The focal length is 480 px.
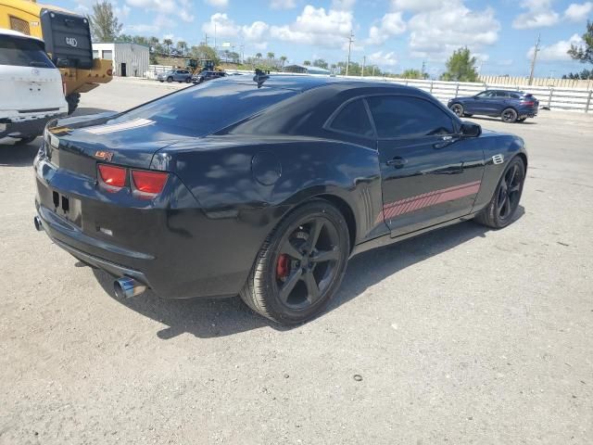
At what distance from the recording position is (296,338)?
115 inches

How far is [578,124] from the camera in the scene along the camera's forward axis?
22.8 m

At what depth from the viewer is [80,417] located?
7.09 feet

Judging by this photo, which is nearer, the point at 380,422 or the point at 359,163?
the point at 380,422

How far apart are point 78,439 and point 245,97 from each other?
7.39ft

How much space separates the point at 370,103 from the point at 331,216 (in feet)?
3.30

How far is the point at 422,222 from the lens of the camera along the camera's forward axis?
12.9 ft

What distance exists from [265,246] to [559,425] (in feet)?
5.60

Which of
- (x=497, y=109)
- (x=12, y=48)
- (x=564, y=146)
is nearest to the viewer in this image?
(x=12, y=48)

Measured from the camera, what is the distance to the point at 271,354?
2.73m

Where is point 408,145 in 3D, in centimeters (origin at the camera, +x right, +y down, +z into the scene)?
(85, -59, 368)

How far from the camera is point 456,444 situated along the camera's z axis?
215cm

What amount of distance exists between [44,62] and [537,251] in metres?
7.21

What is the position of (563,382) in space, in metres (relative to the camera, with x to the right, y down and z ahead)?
(1.46, 0.87, 2.63)

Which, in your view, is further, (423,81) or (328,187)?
(423,81)

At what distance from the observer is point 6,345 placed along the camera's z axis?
8.63ft

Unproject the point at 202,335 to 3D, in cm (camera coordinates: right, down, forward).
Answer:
(-56, 67, 288)

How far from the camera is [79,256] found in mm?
2738

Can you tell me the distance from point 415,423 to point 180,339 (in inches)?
54.2

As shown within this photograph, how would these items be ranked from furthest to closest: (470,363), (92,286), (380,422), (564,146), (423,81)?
(423,81) → (564,146) → (92,286) → (470,363) → (380,422)

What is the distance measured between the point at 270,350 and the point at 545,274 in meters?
2.66

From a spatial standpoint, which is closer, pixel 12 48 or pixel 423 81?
pixel 12 48

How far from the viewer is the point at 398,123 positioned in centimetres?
371
